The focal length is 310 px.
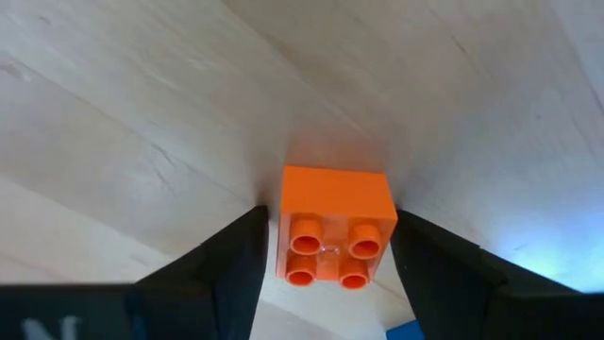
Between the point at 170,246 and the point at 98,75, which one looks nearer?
the point at 98,75

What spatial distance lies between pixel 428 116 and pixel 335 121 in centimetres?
2.7

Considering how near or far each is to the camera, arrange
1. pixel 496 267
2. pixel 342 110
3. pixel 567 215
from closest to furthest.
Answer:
pixel 496 267
pixel 342 110
pixel 567 215

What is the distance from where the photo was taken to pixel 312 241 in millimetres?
88

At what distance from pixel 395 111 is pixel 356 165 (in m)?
0.02

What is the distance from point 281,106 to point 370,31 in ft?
0.10

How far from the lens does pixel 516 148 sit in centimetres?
9.5

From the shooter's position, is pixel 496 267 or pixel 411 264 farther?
pixel 411 264

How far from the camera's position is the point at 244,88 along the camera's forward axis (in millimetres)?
84

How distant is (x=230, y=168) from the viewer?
10.1cm

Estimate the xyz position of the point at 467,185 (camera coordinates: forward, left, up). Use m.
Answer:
(0.104, -0.056, -0.006)

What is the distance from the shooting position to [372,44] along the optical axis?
7.7 centimetres

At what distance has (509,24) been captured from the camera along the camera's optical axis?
0.07 meters

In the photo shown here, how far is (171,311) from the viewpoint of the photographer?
1.62 inches

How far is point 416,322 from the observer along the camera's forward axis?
0.510ft

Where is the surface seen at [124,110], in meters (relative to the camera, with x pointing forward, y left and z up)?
(0.088, 0.053, 0.017)

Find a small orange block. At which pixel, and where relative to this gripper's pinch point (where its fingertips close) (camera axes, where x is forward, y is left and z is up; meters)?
(336, 224), offset (-0.023, 0.001, 0.003)

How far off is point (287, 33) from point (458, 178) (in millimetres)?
72
